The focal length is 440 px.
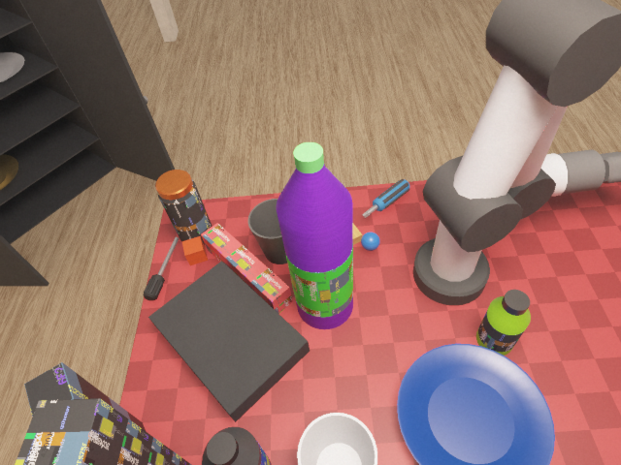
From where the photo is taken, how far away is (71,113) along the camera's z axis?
5.979 feet

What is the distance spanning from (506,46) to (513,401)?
0.430 meters

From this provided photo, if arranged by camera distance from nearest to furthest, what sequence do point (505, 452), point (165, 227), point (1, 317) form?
point (505, 452)
point (165, 227)
point (1, 317)

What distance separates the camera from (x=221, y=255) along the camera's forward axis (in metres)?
0.712

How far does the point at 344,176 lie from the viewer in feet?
5.875

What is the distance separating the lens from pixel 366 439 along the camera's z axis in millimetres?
506

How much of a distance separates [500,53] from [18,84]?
1629 millimetres

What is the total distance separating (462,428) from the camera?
557mm

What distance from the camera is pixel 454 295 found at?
2.110 ft

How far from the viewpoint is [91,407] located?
35.1 centimetres

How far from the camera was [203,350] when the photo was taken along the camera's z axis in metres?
0.618

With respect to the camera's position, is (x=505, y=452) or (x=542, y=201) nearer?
(x=505, y=452)

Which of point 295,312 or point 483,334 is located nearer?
point 483,334

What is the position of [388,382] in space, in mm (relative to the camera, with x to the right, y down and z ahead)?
(107, 206, 604)

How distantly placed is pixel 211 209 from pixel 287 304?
0.263 m

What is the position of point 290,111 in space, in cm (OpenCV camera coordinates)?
(-9.4, -57.3, 209.1)

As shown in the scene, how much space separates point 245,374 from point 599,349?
487 millimetres
